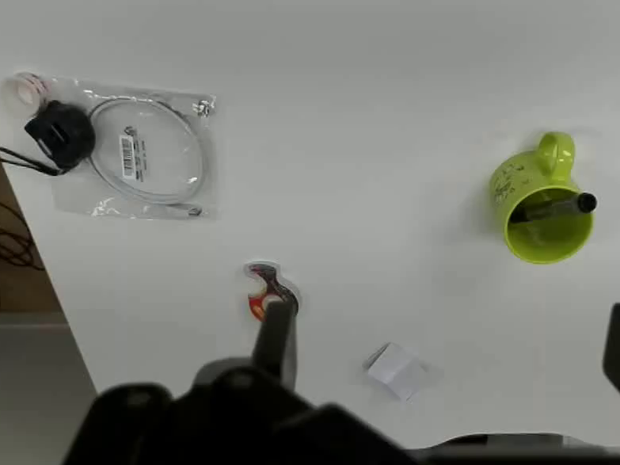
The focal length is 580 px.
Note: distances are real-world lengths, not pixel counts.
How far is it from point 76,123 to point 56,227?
0.159 m

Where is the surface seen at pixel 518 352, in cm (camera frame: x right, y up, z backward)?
(27.5, -15.8, -74.7)

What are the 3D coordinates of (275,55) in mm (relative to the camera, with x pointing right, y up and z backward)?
(-34, 179, -599)

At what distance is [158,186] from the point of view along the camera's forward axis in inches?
26.90

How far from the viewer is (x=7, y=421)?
4.506 ft

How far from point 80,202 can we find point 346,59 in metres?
0.357

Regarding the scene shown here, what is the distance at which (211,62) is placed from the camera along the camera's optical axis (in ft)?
1.999

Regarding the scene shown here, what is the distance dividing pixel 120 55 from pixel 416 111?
310mm

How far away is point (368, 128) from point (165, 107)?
0.218m

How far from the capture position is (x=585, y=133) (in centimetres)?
60.0

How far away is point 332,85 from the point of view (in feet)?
1.991

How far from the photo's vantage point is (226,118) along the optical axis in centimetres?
63.7

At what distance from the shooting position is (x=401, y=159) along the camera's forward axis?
638 mm

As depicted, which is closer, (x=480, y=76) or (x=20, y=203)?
(x=480, y=76)

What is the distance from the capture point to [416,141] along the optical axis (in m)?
0.626

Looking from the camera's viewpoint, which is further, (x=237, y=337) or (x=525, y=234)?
(x=237, y=337)

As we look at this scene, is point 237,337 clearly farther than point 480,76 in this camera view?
Yes
